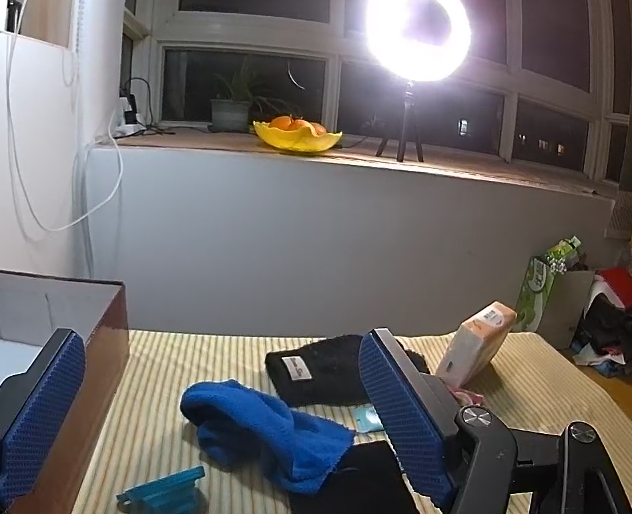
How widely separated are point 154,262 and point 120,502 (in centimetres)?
62.4

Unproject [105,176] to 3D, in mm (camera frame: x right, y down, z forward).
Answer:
(-417, -159, 736)

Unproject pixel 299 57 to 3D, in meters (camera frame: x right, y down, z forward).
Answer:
(-0.035, -0.740, 1.421)

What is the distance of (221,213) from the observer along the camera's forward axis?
0.81 metres

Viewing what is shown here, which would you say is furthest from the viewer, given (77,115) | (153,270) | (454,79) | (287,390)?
(454,79)

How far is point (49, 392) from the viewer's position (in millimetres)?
80

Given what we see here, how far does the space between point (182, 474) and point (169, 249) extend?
629mm

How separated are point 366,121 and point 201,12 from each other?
0.76 meters

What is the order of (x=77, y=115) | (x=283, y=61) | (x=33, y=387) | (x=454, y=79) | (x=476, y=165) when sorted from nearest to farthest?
(x=33, y=387), (x=77, y=115), (x=476, y=165), (x=283, y=61), (x=454, y=79)

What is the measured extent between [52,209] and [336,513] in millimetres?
636

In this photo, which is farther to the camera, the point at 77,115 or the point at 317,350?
the point at 77,115

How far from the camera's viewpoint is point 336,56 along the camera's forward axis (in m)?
1.44

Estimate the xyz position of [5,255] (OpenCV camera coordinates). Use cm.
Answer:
(-41.6, 0.6, 44.5)

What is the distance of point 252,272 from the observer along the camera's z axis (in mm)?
873

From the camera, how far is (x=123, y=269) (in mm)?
811

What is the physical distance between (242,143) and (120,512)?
0.84 meters

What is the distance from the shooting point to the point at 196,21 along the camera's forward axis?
1271 millimetres

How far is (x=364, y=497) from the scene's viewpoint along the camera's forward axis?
0.29m

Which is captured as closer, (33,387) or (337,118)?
(33,387)

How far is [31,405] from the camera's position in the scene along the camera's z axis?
7.0cm

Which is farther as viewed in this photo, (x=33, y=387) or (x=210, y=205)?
(x=210, y=205)

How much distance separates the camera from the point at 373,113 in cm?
155.6

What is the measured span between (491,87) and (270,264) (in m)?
1.40
